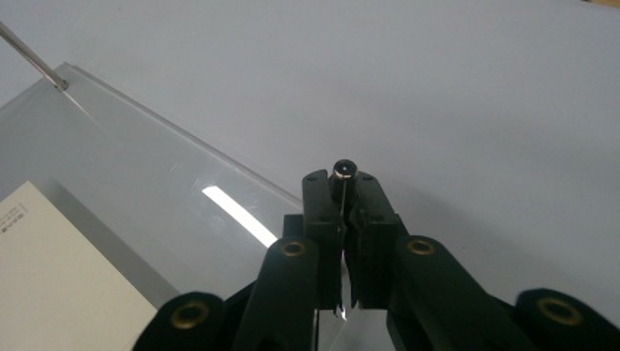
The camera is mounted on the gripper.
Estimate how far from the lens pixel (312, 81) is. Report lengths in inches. 6.9 in
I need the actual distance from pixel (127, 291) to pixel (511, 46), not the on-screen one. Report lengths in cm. 22.2 cm
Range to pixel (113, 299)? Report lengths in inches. 5.9 in
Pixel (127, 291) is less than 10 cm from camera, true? no
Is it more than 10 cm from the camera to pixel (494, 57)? yes
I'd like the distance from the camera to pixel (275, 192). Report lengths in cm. 15.3 cm
